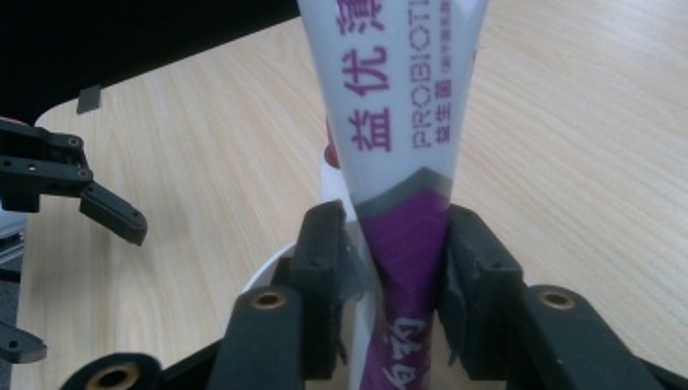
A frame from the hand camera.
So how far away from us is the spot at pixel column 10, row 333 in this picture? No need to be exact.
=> The camera is 17 cm from the spot at pixel column 10, row 333.
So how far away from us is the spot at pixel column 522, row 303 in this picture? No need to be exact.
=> The camera is 7 cm from the spot at pixel column 522, row 303.
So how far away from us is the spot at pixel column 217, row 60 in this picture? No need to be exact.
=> The camera is 41 cm from the spot at pixel column 217, row 60.
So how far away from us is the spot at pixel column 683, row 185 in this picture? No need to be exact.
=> The camera is 23 cm from the spot at pixel column 683, row 185.
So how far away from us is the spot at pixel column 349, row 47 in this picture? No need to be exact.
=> The camera is 7 cm from the spot at pixel column 349, row 47.
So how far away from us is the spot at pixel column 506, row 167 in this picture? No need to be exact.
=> The camera is 26 cm from the spot at pixel column 506, row 167.
